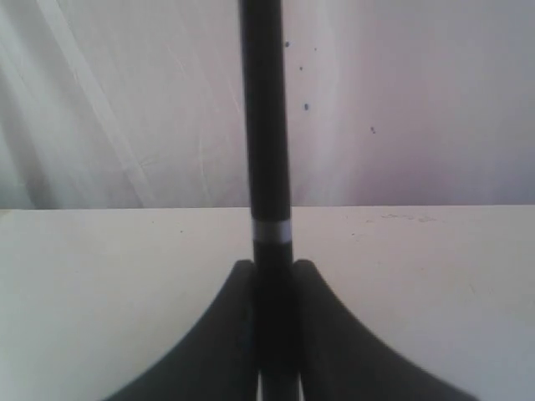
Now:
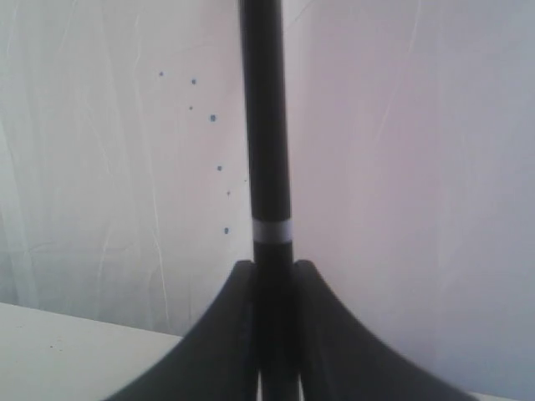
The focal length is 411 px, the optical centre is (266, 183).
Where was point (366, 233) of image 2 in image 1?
[453, 73]
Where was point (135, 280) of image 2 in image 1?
[233, 172]
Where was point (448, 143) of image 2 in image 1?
out of view
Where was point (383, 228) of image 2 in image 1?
[472, 63]
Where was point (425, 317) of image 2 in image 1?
[528, 148]
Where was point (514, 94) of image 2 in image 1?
out of view
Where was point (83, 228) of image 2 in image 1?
[178, 135]
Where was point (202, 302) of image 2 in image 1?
[297, 179]
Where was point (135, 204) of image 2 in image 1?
[217, 101]
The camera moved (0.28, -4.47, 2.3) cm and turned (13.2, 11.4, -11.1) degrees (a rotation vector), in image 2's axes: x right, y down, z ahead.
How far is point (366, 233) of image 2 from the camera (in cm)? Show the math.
In image 1: (453, 73)
Lens distortion: small
Without the rotation = (453, 73) rotated by (-13.2, -11.4, 11.1) degrees = (365, 201)
Parallax in y = 201 - 233 = -32 px
Pixels from centre = 201 - 183 = 18 px
Depth = (focal length · move down - pixels from centre · move ahead) / parallax = (411 · (-4.47) - 18 · 2.3) / (-32) = (-1837.17 - 41.4) / (-32) = -1878.57 / (-32) = 58.7 cm
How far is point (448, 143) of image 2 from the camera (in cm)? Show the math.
In image 1: out of view, so can't triangulate
Estimated depth ≈ 53.4 cm
